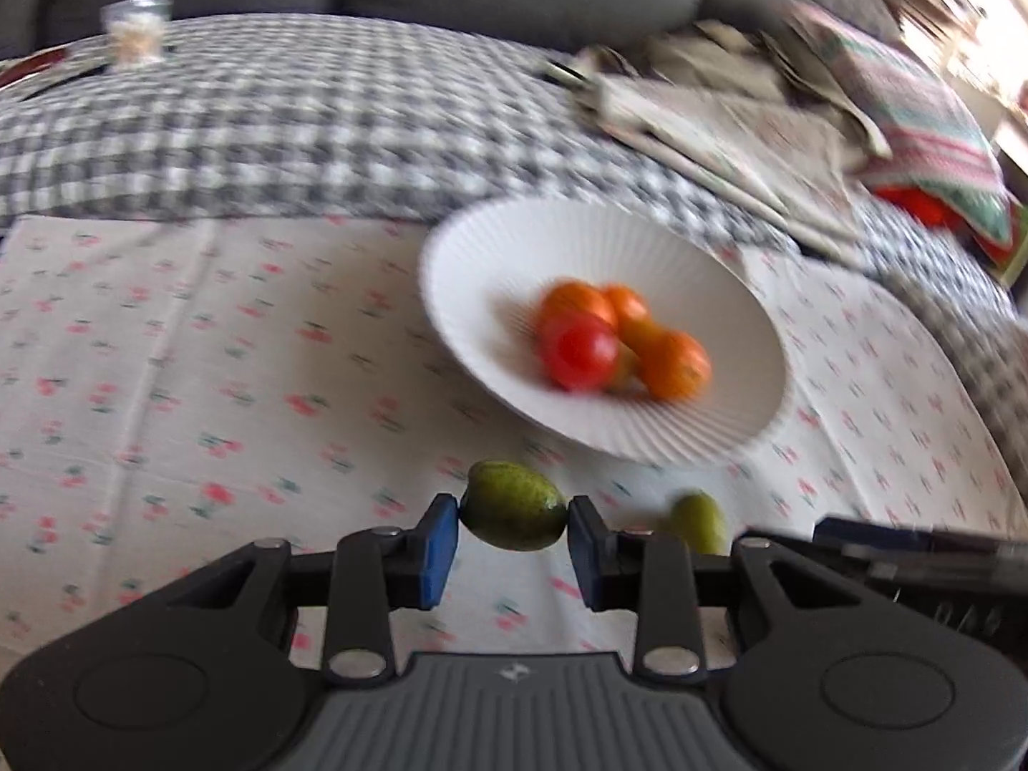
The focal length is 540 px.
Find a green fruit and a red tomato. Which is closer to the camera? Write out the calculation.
Green fruit: pixel (510, 506), depth ~ 14.2 cm
Red tomato: pixel (578, 344), depth ~ 24.4 cm
Comparison: 14.2 < 24.4
Closer to the camera: green fruit
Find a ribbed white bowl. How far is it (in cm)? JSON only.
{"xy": [494, 257], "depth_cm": 31.0}
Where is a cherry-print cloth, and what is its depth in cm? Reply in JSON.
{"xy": [160, 396], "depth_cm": 22.4}
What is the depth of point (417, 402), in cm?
25.8
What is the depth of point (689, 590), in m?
0.08
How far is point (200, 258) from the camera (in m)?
0.30
